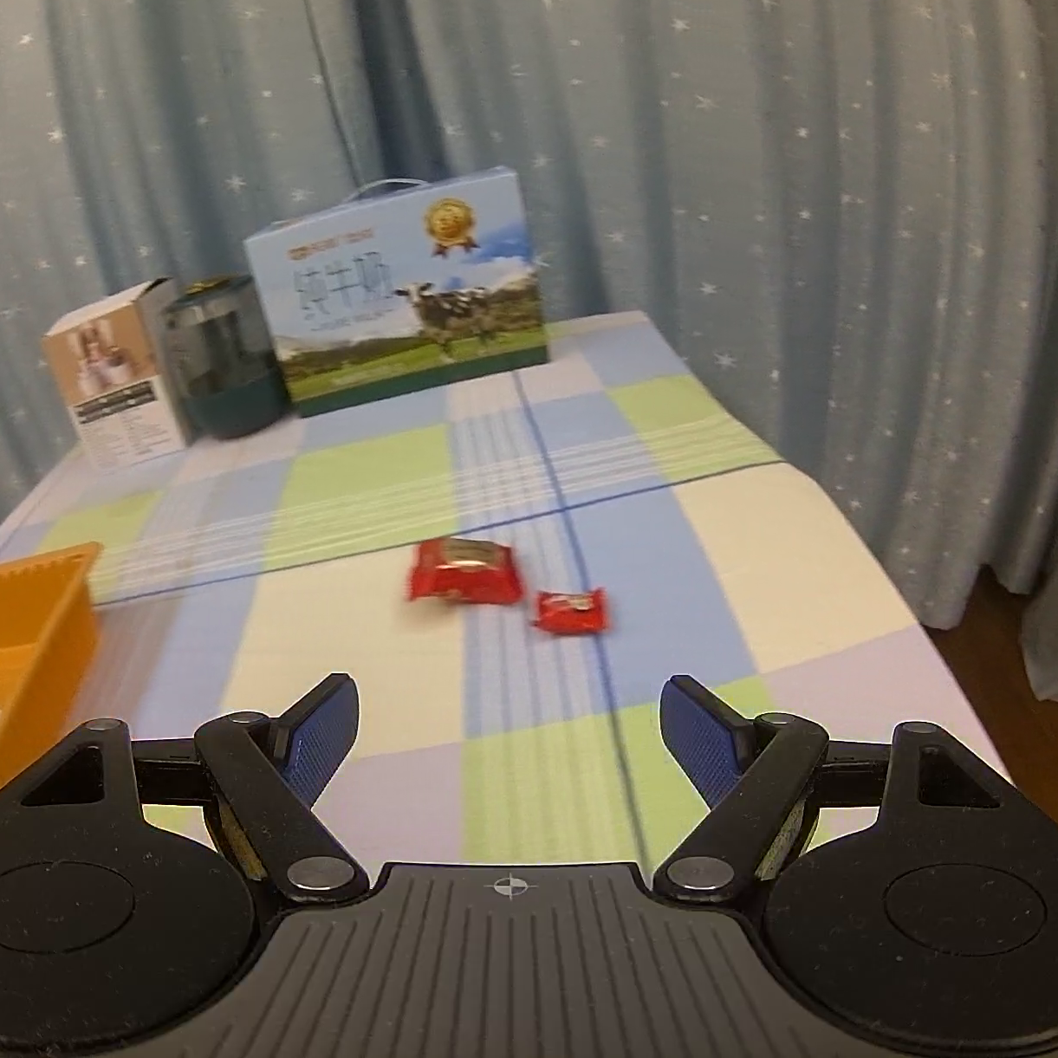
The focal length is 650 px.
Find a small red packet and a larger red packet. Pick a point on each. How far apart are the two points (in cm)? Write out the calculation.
Small red packet: pixel (569, 611), depth: about 34.5 cm
Larger red packet: pixel (464, 571), depth: about 37.0 cm
Difference across the image: about 6.1 cm
Depth difference = 37.0 - 34.5 = 2.5 cm
Distance = sqrt(difference across the image^2 + depth difference^2) = sqrt(6.1^2 + 2.5^2) = 6.6 cm
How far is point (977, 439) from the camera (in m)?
0.920
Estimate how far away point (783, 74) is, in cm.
66.7
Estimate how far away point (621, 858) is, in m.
0.240
